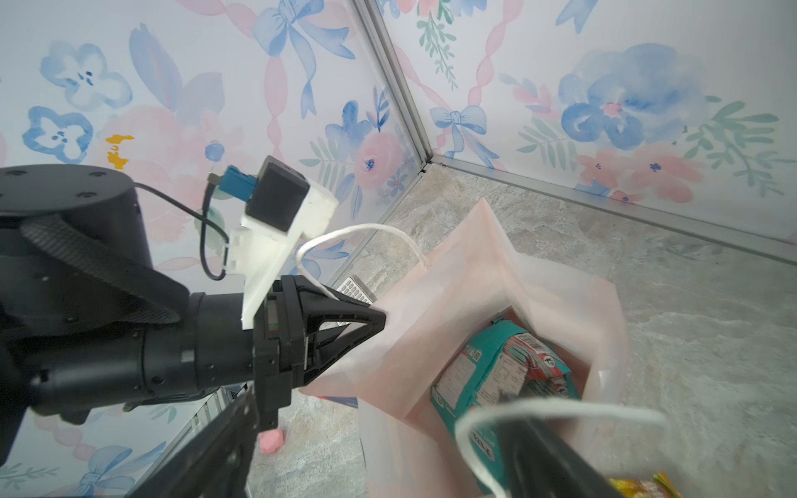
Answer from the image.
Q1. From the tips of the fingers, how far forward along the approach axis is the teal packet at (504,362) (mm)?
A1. roughly 160 mm

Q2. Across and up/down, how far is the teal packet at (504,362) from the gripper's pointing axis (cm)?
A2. right: 14.4 cm; down: 15.6 cm

